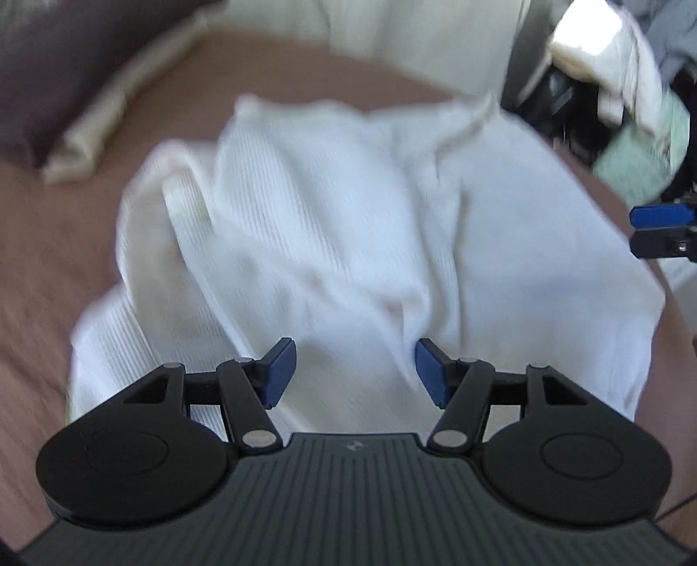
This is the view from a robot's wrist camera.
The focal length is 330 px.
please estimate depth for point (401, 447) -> 0.060 meters from the camera.
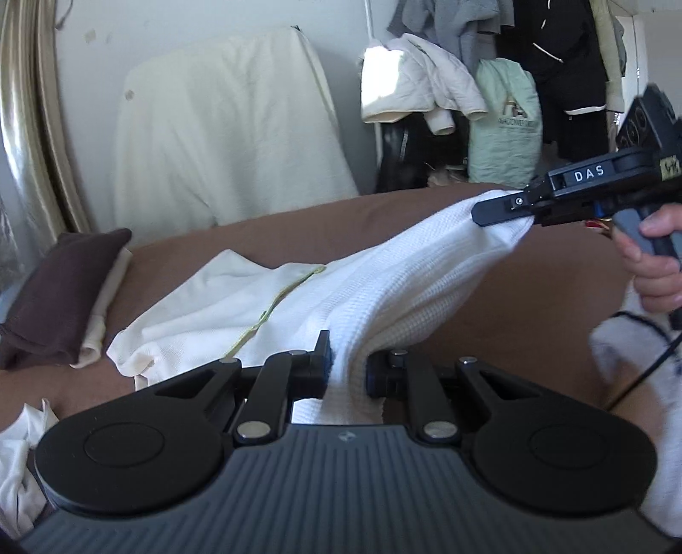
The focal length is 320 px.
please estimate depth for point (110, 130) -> 0.995 meters from the camera.
